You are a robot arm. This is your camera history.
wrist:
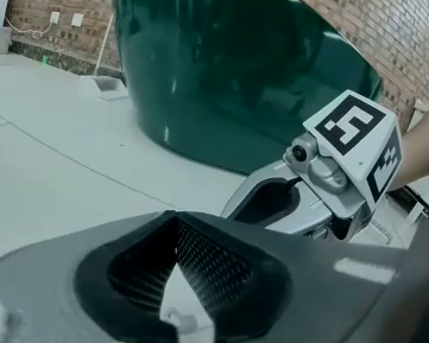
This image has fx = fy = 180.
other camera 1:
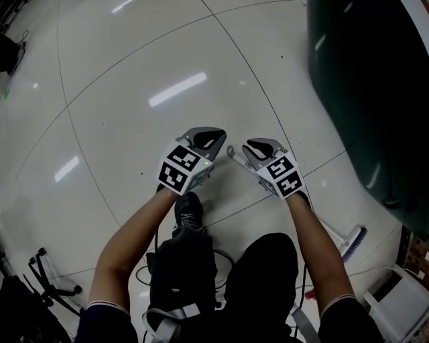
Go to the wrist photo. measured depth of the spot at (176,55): 384 mm.
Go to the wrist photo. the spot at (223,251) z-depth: 76 mm.
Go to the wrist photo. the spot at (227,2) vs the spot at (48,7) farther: The spot at (48,7).
